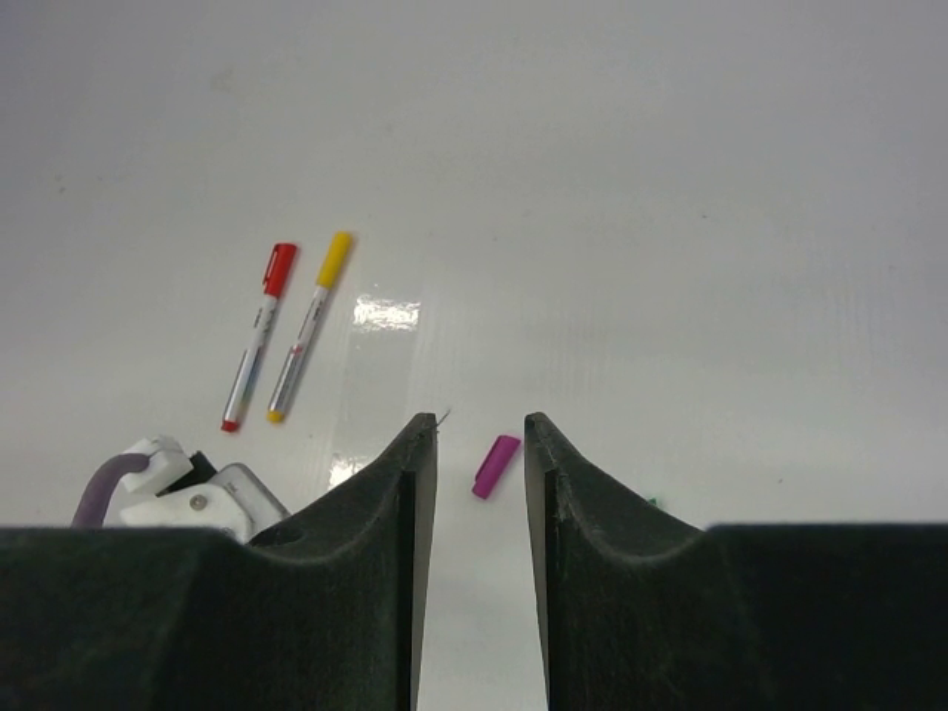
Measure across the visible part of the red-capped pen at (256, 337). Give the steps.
Real span ≈ 14.1 cm
Edge pixels: (227, 431), (286, 243)
Apparent span = sqrt((286 - 227)^2 + (431 - 243)^2) = 197 px
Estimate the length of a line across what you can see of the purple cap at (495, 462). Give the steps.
Real span ≈ 4.1 cm
Edge pixels: (476, 495), (511, 437)
Apparent span = sqrt((511 - 476)^2 + (495 - 437)^2) = 68 px
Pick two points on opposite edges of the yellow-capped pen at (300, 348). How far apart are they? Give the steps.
Real span ≈ 14.2 cm
Edge pixels: (272, 422), (345, 232)
Apparent span = sqrt((345 - 272)^2 + (422 - 232)^2) = 204 px
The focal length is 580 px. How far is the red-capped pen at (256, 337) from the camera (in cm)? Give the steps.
Depth = focal length * real span / apparent span = 580 * 14.1 / 197 = 41.5 cm
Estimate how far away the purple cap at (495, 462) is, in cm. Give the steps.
Depth = focal length * real span / apparent span = 580 * 4.1 / 68 = 35.0 cm
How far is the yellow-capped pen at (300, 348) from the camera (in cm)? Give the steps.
Depth = focal length * real span / apparent span = 580 * 14.2 / 204 = 40.4 cm
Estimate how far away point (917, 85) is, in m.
0.34
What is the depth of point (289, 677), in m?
0.05
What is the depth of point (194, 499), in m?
0.21
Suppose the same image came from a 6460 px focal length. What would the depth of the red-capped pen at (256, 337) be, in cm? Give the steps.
Depth = focal length * real span / apparent span = 6460 * 14.1 / 197 = 462.4 cm
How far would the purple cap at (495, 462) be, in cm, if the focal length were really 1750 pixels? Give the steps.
Depth = focal length * real span / apparent span = 1750 * 4.1 / 68 = 105.5 cm
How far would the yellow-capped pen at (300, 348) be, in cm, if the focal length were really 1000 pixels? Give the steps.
Depth = focal length * real span / apparent span = 1000 * 14.2 / 204 = 69.6 cm
